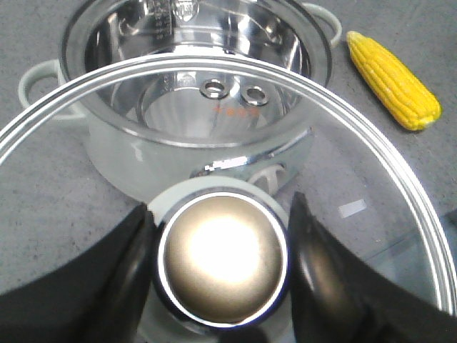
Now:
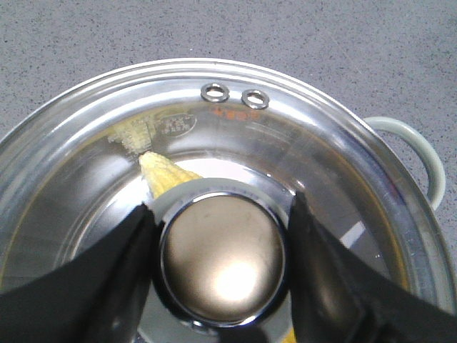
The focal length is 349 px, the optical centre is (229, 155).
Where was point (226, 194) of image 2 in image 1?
moved
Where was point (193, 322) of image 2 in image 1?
moved
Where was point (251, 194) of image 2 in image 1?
moved
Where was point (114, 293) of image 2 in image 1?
on the gripper
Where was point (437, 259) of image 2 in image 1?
[324, 49]
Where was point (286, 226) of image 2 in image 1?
on the gripper
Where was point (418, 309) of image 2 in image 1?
on the gripper
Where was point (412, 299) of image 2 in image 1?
on the gripper
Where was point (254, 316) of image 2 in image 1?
moved
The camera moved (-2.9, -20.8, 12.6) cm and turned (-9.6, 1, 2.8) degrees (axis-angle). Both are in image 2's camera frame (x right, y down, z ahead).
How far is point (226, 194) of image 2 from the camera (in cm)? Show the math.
In image 1: it moved, so can't triangulate
Estimated depth ≈ 11.2 cm
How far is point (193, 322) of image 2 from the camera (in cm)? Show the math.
In image 1: it moved, so can't triangulate
Estimated depth ≈ 9.8 cm
